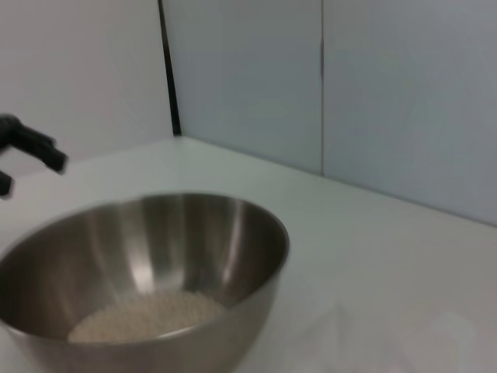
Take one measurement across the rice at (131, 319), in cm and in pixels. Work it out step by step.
Real span: about 12.5 cm
Endpoints: (69, 332), (218, 303)
Span in the image = sqrt((218 - 69)^2 + (332 - 303)^2) = 152 px
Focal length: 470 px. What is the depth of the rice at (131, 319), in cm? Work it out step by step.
Distance = focal length * real span / span in the image = 470 * 12.5 / 152 = 38.7 cm
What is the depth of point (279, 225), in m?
0.387
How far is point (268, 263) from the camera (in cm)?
39.7
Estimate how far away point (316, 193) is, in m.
0.674
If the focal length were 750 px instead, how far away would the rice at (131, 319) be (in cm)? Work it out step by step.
Distance = focal length * real span / span in the image = 750 * 12.5 / 152 = 61.7 cm
